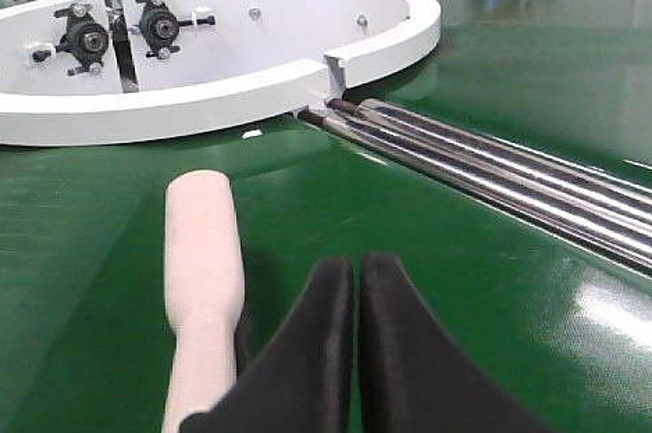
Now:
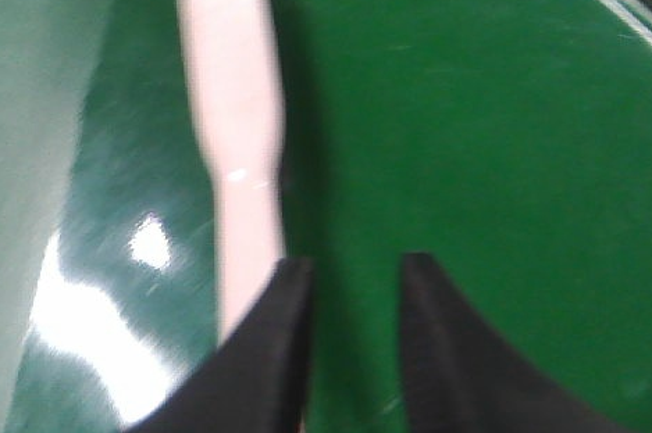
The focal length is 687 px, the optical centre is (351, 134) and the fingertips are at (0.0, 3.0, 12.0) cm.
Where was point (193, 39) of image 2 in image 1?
[168, 246]
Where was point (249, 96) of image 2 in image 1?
[214, 270]
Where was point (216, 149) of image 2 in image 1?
[179, 306]
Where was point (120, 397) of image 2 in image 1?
out of view
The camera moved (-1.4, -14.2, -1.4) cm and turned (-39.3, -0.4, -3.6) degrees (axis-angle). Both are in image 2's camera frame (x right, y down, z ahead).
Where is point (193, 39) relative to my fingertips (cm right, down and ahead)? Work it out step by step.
Same point in image 1: (168, 246)
Lens distortion: small
With the camera's turn undone = (168, 246) rotated by (39.3, 0.4, 3.6) degrees = (156, -277)
Parallax in y = -277 - 39 = -316 px
Pixels from centre = -277 - 134 = -411 px
Depth = (focal length * move down - pixels from centre * move ahead) / parallax = (687 * (-14.2) - (-411) * (-1.4)) / (-316) = (-9755.4 - 575.4) / (-316) = -10330.8 / (-316) = 32.7 cm
Right of the camera = (x - centre x) * depth / focal length = (193 - 351) * 32.7 / 687 = -7.5 cm
Down from the camera = (y - centre y) * depth / focal length = (39 - 134) * 32.7 / 687 = -4.5 cm
Offset = (right, down, depth) - fingertips = (-7.5, -4.5, 32.7) - (0.0, 3.0, 12.0) = (-7.5, -7.5, 20.7) cm
Would closing now pinch that exact spot? no
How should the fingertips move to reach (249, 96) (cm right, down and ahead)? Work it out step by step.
Same point in image 1: (214, 270)
Lens distortion: small
With the camera's turn undone = (214, 270) rotated by (39.3, 0.4, 3.6) degrees = (211, -243)
Parallax in y = -243 - 96 = -339 px
Pixels from centre = -243 - 134 = -377 px
Depth = (focal length * move down - pixels from centre * move ahead) / parallax = (687 * (-14.2) - (-377) * (-1.4)) / (-339) = (-9755.4 - 527.8) / (-339) = -10283.2 / (-339) = 30.3 cm
Right of the camera = (x - centre x) * depth / focal length = (249 - 351) * 30.3 / 687 = -4.5 cm
Down from the camera = (y - centre y) * depth / focal length = (96 - 134) * 30.3 / 687 = -1.7 cm
Offset = (right, down, depth) - fingertips = (-4.5, -1.7, 30.3) - (0.0, 3.0, 12.0) = (-4.5, -4.7, 18.3) cm
Would closing now pinch that exact spot? no
